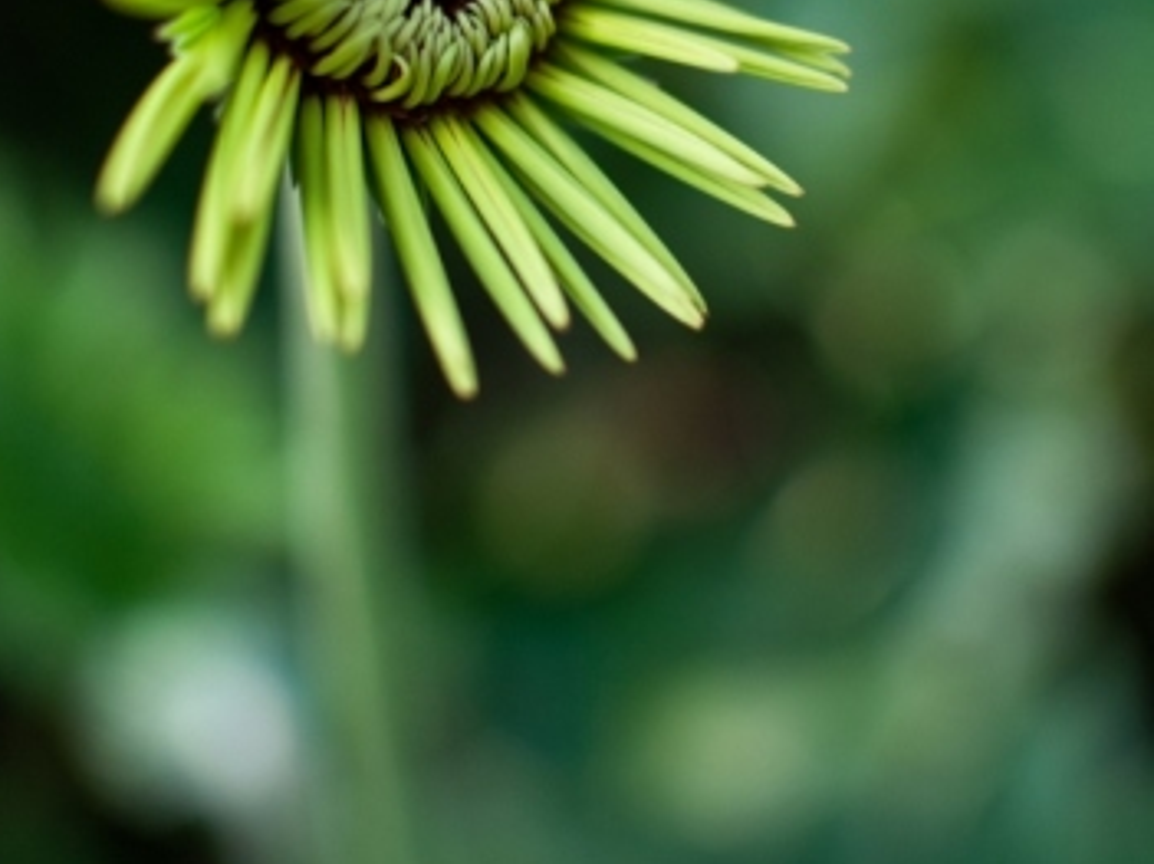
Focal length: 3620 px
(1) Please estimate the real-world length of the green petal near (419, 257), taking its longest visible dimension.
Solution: roughly 18 mm
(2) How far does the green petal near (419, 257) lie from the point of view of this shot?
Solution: roughly 213 mm
